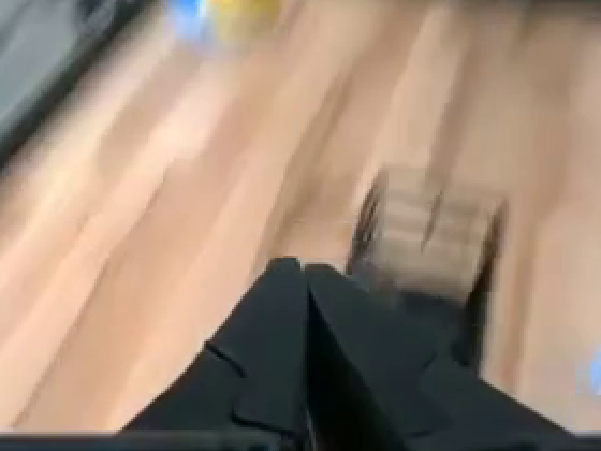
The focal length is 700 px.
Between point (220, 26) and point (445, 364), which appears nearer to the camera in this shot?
point (445, 364)

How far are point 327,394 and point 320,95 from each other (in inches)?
21.65

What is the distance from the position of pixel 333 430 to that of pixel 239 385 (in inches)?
0.88

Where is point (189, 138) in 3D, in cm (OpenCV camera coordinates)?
(-9.5, -7.4, 58.2)

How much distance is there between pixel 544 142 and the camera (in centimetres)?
58.6

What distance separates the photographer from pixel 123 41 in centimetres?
66.8

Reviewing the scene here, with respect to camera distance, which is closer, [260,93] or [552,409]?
[552,409]

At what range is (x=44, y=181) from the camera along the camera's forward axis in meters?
0.55

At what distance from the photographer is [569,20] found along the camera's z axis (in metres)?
0.70

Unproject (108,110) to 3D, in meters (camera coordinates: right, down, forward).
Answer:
(-0.172, -0.102, 0.603)

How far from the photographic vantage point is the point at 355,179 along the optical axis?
554 mm

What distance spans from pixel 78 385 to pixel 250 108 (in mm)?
282

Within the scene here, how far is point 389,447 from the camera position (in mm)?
66

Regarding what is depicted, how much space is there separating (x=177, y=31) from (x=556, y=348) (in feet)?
1.48

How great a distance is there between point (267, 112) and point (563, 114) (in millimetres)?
252

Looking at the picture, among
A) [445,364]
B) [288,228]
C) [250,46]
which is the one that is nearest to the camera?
[445,364]

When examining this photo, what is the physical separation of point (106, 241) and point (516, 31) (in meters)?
0.45

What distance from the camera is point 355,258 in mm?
396

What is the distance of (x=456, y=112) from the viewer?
60.8cm

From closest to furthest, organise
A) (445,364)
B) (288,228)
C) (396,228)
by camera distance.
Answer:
(445,364) < (396,228) < (288,228)

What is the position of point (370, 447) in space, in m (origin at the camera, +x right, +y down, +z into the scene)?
(0.007, 0.022, 0.071)

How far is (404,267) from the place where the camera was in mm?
391

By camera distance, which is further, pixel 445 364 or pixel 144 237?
pixel 144 237
